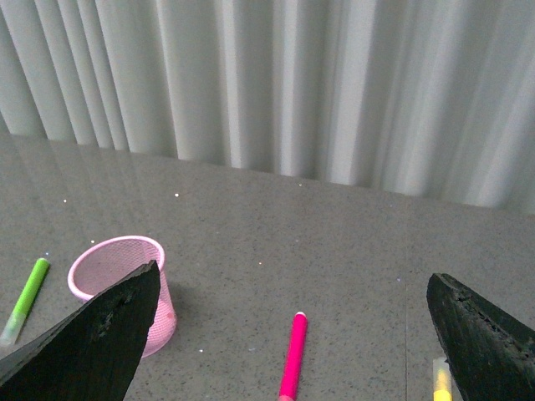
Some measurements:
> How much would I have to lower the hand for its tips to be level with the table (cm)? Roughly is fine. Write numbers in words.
twenty-five centimetres
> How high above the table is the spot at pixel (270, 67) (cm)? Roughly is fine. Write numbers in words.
twenty centimetres
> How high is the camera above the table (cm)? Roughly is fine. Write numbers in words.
thirty-two centimetres
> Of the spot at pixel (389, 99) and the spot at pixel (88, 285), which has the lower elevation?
the spot at pixel (88, 285)
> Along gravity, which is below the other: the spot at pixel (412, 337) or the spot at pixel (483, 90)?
the spot at pixel (412, 337)
